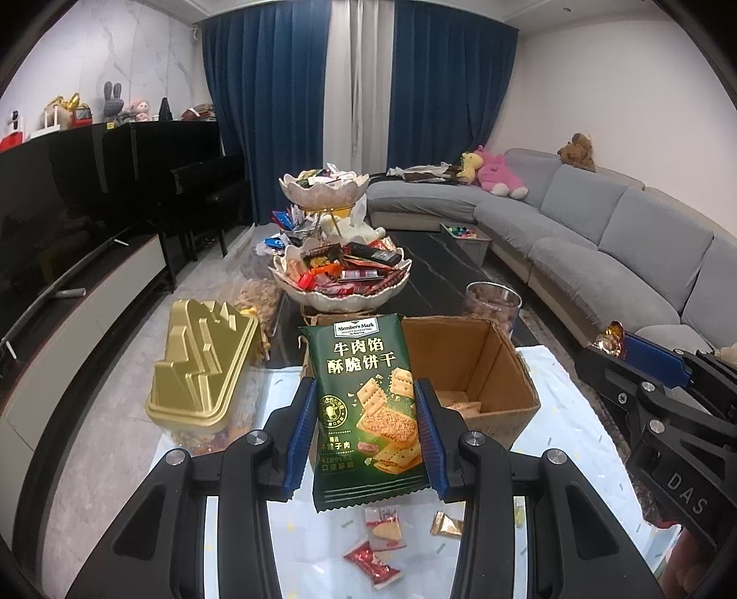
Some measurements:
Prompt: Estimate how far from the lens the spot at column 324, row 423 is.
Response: 108 millimetres

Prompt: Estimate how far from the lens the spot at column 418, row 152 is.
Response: 2341 millimetres

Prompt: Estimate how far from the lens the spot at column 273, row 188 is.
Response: 2341 millimetres

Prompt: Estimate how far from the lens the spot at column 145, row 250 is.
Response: 1152 millimetres

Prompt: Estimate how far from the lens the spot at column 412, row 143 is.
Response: 2279 millimetres

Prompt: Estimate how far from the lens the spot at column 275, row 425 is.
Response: 85 millimetres

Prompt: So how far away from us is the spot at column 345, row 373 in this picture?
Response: 122 millimetres

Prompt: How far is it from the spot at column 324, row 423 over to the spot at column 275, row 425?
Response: 28 millimetres

